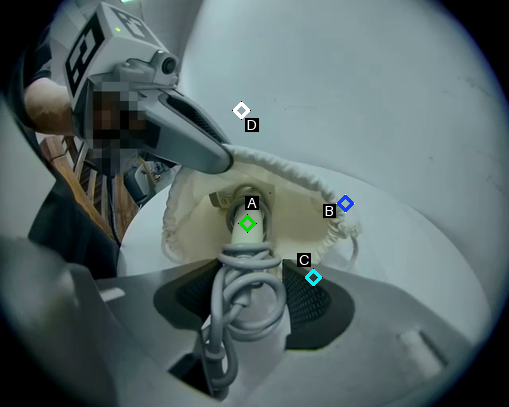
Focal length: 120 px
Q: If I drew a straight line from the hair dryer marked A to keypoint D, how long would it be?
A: Best guess: 0.726m.
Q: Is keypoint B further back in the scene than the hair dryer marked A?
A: Yes.
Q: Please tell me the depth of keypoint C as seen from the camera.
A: 0.057m from the camera.
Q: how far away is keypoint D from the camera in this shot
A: I'd estimate 0.587m.
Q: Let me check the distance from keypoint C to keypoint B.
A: 0.215m or so.
